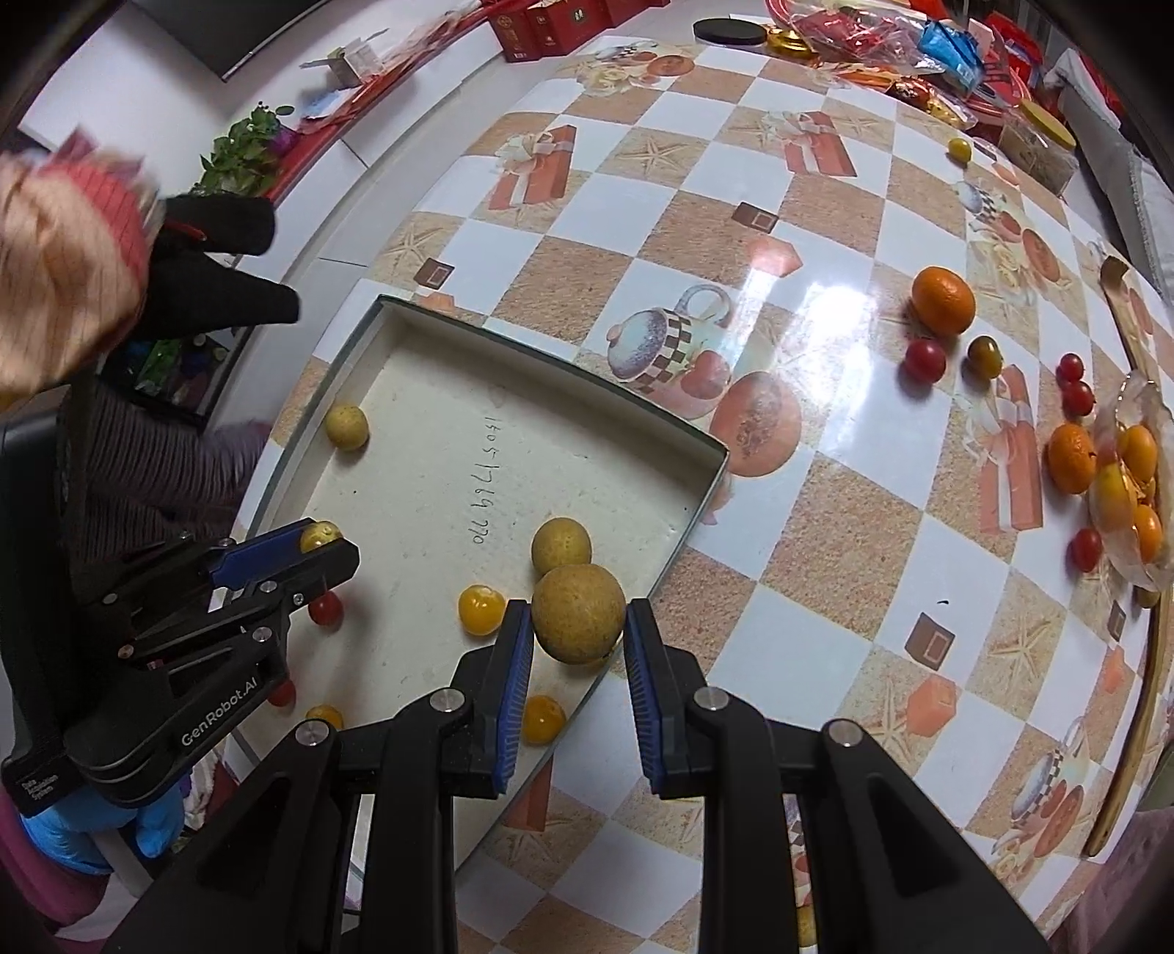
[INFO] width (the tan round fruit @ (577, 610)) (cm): 2.4
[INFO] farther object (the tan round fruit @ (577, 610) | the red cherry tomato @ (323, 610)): red cherry tomato
